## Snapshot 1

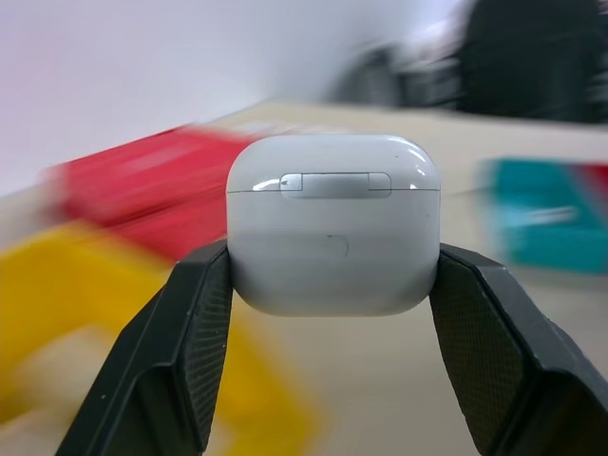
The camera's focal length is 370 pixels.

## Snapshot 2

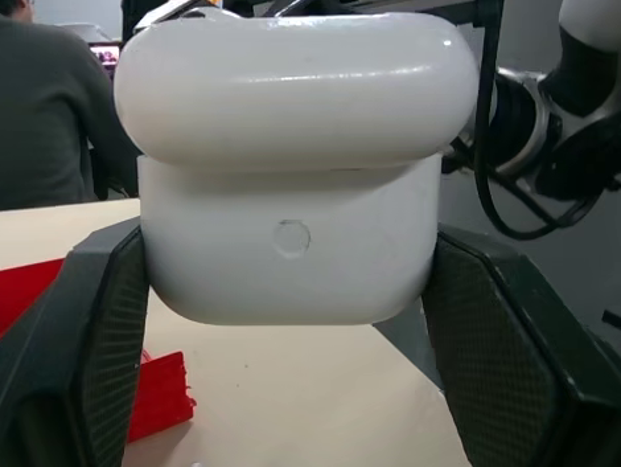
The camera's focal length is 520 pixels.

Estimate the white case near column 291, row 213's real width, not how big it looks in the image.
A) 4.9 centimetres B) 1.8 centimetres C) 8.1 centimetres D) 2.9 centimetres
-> A
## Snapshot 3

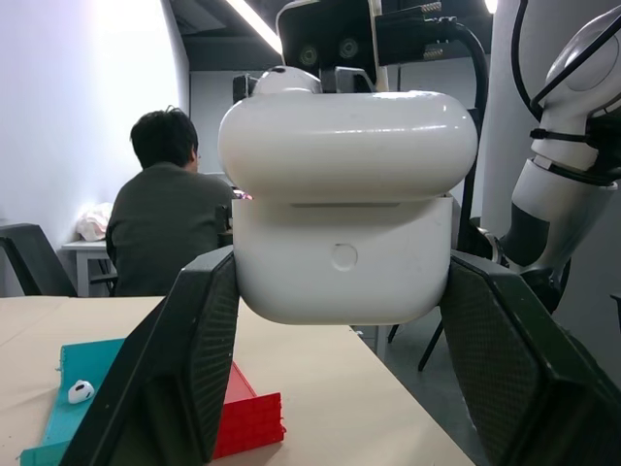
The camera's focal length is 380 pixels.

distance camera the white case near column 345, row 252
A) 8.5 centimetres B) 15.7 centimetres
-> A
